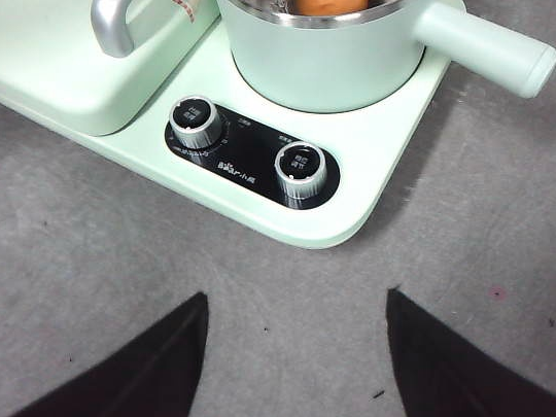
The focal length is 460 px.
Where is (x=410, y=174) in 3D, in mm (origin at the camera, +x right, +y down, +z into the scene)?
(106, -27, 369)

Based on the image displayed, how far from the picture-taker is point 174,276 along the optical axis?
354 mm

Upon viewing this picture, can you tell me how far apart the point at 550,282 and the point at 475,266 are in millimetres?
50

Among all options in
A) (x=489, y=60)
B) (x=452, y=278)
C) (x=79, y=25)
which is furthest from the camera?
(x=79, y=25)

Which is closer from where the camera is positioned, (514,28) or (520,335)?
(520,335)

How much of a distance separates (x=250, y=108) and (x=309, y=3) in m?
0.085

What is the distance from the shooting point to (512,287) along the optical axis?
12.66 inches

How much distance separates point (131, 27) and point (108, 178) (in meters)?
0.131

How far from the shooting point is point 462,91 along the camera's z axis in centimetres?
39.9

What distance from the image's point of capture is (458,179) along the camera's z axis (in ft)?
1.188

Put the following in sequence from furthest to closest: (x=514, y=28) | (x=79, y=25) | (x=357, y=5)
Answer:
1. (x=514, y=28)
2. (x=79, y=25)
3. (x=357, y=5)

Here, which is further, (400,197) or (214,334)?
(400,197)

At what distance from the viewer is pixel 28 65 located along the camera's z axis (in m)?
0.341

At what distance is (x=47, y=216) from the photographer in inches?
15.34

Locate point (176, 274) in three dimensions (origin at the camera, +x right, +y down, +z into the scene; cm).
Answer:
(-7.6, 5.0, 35.5)

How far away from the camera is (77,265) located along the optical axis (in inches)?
14.44

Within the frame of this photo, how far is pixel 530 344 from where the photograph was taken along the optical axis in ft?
0.998

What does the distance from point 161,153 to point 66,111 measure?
0.230 ft

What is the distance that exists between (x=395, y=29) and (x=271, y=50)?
7.7 centimetres

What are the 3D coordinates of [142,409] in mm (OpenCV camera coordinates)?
(-24, 36, 85)

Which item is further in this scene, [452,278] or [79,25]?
[79,25]

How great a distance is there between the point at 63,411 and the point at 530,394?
0.073 metres

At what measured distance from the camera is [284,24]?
265mm
